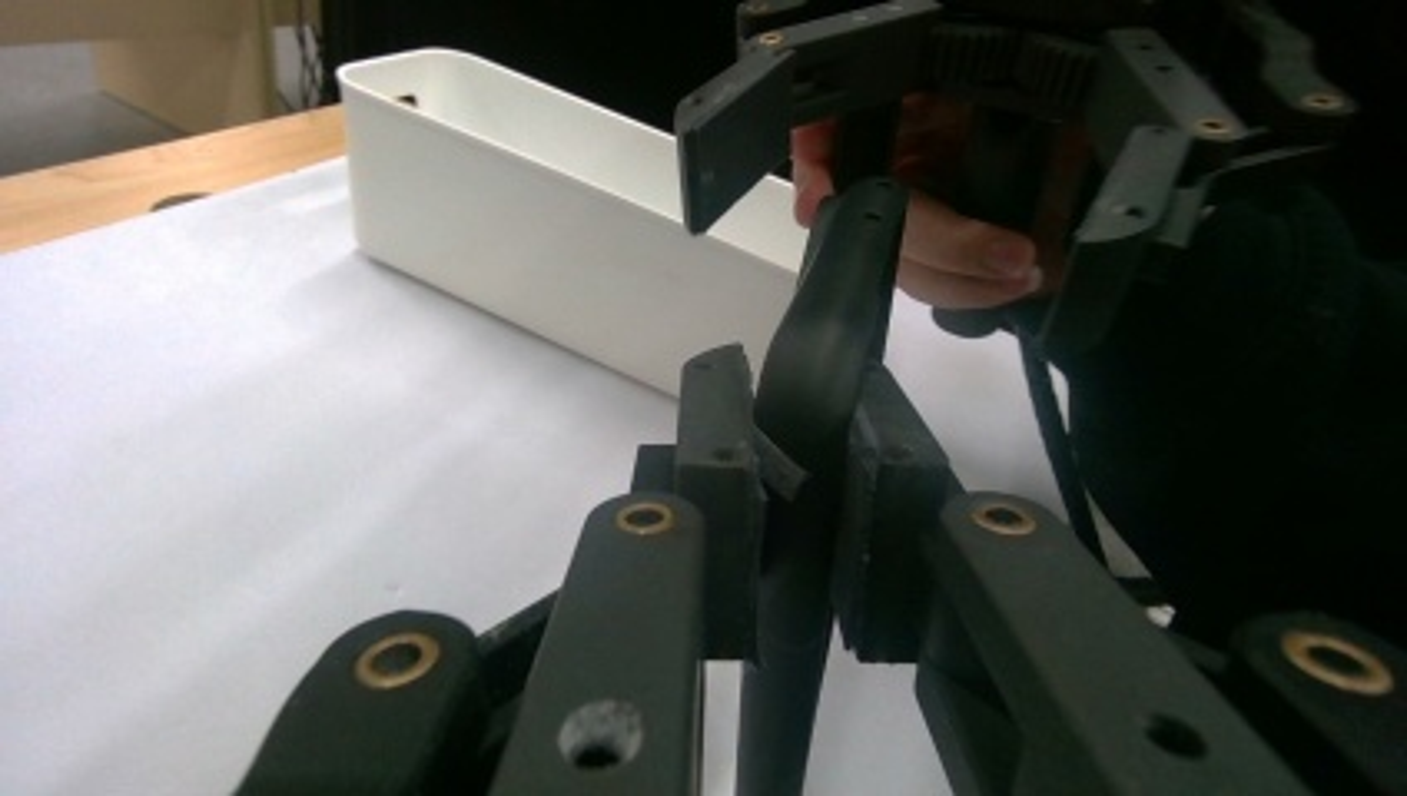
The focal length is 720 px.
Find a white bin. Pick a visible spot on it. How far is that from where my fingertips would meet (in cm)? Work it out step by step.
Where the fingertips would meet: at (767, 411), depth ≈ 11.2 cm
White bin: at (516, 187), depth ≈ 32.5 cm
Forward = object depth − fingertip depth = 32.5 − 11.2 = 21.3 cm
Right of the fingertips ≈ -9.4 cm
Down from the fingertips ≈ -9.7 cm
Total distance = √(forward² + right² + down²) = √(21.3² + (-9.4)² + (-9.7)²) = 25.2 cm
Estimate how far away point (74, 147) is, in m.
1.56
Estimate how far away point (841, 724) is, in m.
0.25
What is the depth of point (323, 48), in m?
1.35
